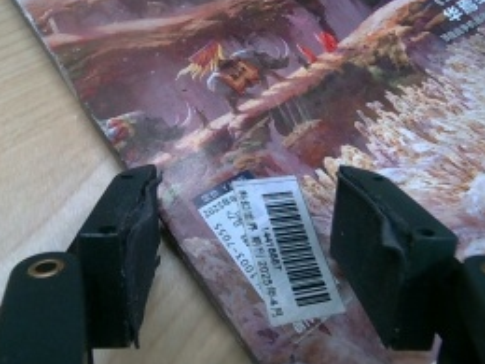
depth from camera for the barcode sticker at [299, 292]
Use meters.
The depth is 0.088 m.

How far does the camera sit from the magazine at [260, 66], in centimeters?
13.0 cm from the camera.

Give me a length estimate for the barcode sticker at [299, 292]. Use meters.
I'd say 0.033 m.

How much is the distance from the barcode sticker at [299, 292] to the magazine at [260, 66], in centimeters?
About 7.4 cm.

